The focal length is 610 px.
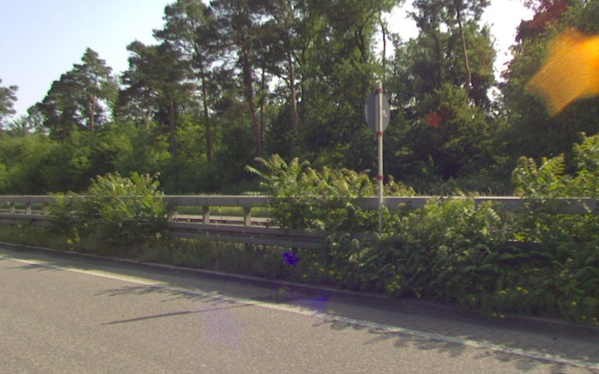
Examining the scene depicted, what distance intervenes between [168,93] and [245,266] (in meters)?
51.0

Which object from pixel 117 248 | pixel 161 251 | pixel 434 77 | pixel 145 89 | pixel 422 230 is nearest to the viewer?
pixel 422 230

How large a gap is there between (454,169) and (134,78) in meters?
36.7

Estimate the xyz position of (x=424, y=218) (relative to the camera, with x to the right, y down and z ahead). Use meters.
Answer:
(1.68, 0.41, 8.03)

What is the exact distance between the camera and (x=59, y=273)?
11.6 metres

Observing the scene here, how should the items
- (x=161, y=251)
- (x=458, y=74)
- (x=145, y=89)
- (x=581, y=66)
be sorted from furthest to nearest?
1. (x=458, y=74)
2. (x=145, y=89)
3. (x=581, y=66)
4. (x=161, y=251)

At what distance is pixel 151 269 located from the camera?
11512mm

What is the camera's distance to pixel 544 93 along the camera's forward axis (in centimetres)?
3672

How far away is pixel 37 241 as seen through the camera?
52.2 ft

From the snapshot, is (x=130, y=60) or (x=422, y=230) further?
(x=130, y=60)

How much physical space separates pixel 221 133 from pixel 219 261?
157 feet

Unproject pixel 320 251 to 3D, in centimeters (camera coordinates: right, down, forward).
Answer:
(33, 94, 921)

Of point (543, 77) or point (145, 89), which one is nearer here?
point (543, 77)

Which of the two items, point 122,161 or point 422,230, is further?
point 122,161

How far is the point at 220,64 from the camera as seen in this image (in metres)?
55.2

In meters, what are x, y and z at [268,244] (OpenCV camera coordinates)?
(-0.50, 0.94, 10.32)

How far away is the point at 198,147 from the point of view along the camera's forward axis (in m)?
69.0

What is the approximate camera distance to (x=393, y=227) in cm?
892

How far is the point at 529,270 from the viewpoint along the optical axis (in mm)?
6924

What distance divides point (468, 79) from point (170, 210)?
180 ft

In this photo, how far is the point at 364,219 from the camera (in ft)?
30.5

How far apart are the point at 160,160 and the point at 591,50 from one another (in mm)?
52073

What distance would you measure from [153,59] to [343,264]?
198ft
